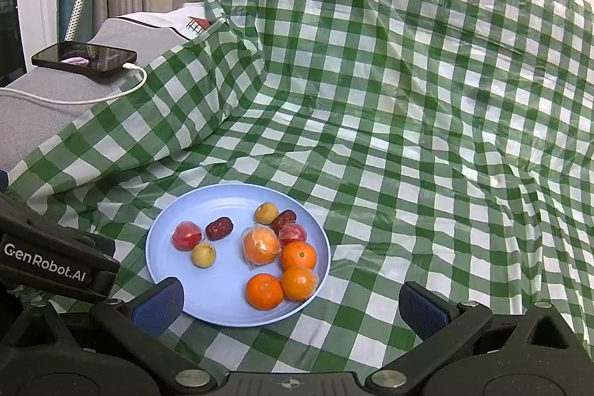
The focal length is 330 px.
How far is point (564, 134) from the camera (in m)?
0.536
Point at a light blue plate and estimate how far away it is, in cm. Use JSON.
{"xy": [223, 306], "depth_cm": 31.3}
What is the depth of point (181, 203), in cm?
38.3
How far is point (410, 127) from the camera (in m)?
0.611
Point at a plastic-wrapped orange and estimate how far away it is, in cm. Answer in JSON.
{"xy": [261, 246], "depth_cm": 34.0}
